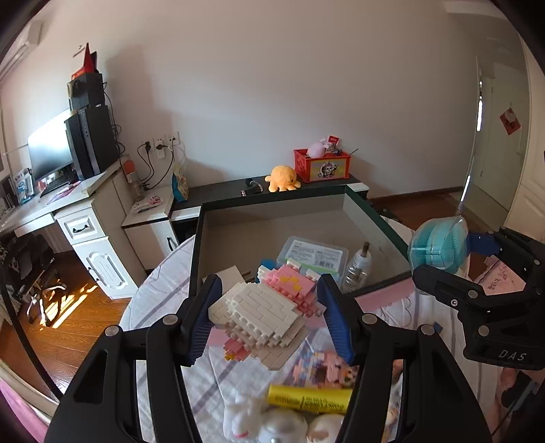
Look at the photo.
Camera distance of the spot at 299,109, in inches?

48.0 in

Camera distance of the box at 382,296, in inches?

8.4 in

Camera distance of the yellow marker at 307,399, in inches?

5.1 in

Camera distance of the spot at 337,154, in inches?

51.0 in

Camera distance of the spot at 306,291, in inches?

3.8 in

Camera distance of the spot at 418,280, in inches?

4.2 in

Which lies at the greater depth: the spot at 94,154 or the spot at 269,140?

the spot at 269,140

